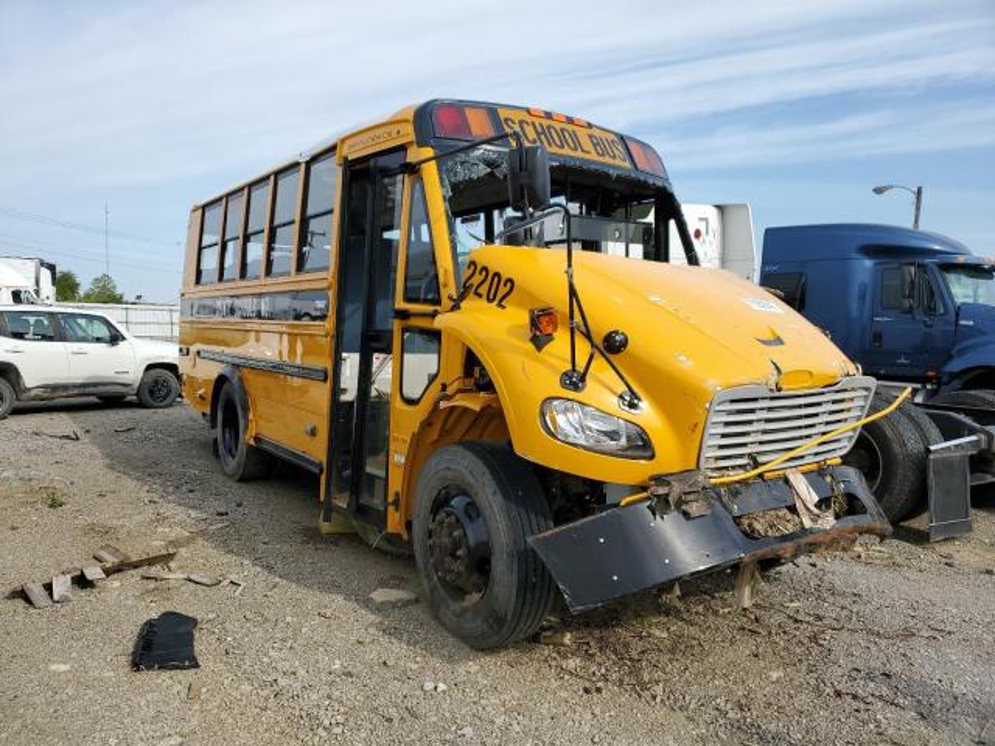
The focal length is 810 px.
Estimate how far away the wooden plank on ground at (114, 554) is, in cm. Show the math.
Opposite edges: (93, 555), (125, 552)
Physical span ≈ 21.0 cm
Span in pixels = sqrt((125 - 93)^2 + (555 - 552)^2) = 32 px
Depth = focal length * physical span / span in pixels = 810 * 21.0 / 32 = 531.6 cm
